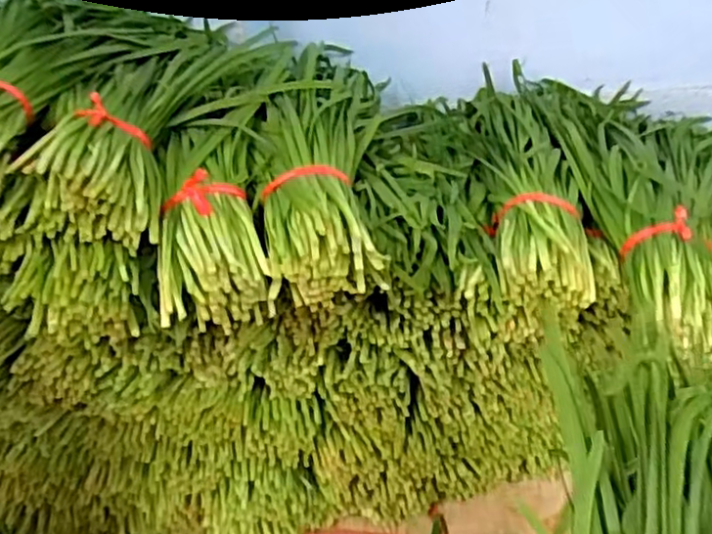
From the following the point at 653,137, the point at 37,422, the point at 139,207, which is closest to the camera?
the point at 139,207

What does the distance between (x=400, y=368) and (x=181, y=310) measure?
26.8 cm

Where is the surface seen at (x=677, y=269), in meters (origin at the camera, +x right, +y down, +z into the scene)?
(0.302, 0.002, 0.643)

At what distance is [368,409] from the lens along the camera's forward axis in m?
0.78

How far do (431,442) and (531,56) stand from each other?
540mm

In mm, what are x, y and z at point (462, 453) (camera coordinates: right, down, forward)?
(128, 225, 826)

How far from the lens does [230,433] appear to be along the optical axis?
2.478 feet

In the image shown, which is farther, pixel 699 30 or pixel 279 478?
pixel 699 30

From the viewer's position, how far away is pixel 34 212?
57.6cm

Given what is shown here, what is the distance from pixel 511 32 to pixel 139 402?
0.67m

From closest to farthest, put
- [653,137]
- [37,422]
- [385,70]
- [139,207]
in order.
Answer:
[139,207], [37,422], [653,137], [385,70]

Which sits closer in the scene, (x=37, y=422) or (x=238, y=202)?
(x=238, y=202)

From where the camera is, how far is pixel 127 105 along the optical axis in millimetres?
662

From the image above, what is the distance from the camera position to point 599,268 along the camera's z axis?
0.70 m

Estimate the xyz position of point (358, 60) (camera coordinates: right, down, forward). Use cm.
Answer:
(0.3, -29.1, 96.3)

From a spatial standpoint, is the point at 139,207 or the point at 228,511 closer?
the point at 139,207

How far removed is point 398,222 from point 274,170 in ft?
0.44

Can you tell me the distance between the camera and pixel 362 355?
29.82 inches

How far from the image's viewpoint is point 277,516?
0.81 m

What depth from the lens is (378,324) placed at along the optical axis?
76.1cm

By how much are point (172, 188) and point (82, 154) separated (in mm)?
93

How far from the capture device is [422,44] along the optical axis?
3.143ft

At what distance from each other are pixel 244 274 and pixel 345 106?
257 mm
